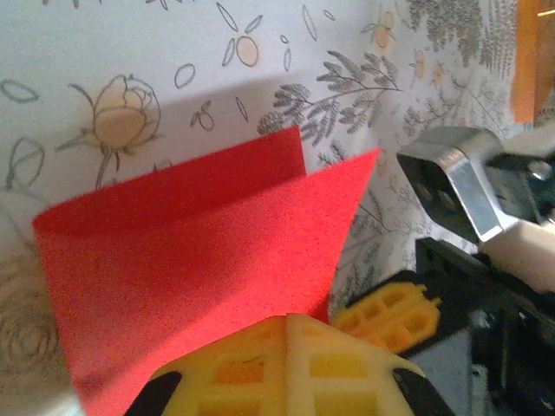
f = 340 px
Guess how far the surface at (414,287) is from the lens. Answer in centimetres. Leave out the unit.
15.4

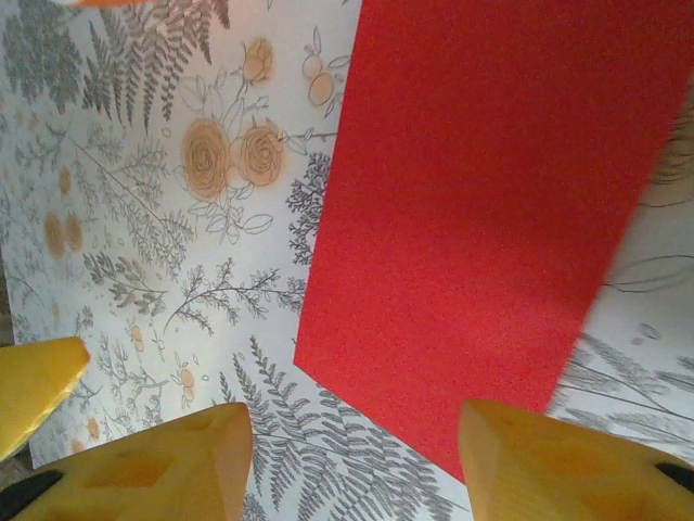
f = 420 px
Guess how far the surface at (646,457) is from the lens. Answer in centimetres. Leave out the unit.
6.5

